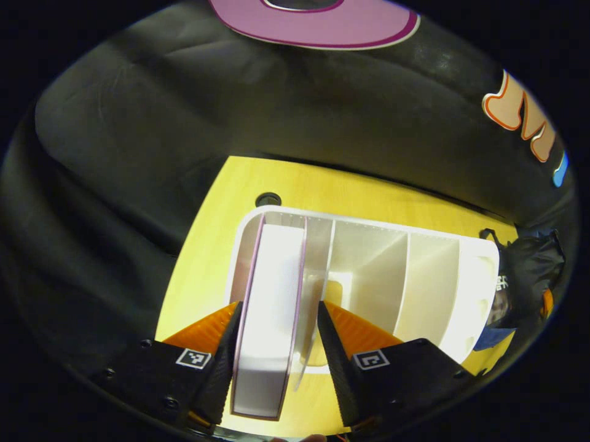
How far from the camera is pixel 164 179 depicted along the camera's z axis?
36.7cm

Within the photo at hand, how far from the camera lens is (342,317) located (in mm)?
112

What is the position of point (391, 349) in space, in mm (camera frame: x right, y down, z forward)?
(45, 65, 62)

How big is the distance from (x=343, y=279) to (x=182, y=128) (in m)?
0.432

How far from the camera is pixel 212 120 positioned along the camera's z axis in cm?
28.4

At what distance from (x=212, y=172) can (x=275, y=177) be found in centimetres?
15.4

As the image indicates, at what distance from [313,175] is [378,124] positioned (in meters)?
0.204

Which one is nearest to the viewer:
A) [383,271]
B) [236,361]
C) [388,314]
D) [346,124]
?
[236,361]

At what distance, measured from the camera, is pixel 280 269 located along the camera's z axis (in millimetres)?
140

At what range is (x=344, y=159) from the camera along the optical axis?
0.382 meters

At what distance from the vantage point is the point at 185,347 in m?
0.064

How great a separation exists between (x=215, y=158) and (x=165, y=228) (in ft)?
0.867

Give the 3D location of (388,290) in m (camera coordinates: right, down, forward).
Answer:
(0.106, 0.086, 0.189)

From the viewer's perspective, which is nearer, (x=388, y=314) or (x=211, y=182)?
(x=388, y=314)

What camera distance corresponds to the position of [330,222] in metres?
0.181

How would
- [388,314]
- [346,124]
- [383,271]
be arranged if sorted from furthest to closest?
[346,124] > [383,271] > [388,314]

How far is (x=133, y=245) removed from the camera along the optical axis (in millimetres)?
391

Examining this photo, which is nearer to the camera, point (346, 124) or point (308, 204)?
point (346, 124)

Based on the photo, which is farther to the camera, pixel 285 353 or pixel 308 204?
pixel 308 204

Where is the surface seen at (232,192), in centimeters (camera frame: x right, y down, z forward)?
(-12.7, -6.7, 38.3)

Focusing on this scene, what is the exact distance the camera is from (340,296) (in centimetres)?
30.5

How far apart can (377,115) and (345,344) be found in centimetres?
30.3

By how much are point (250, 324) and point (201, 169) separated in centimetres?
40.4
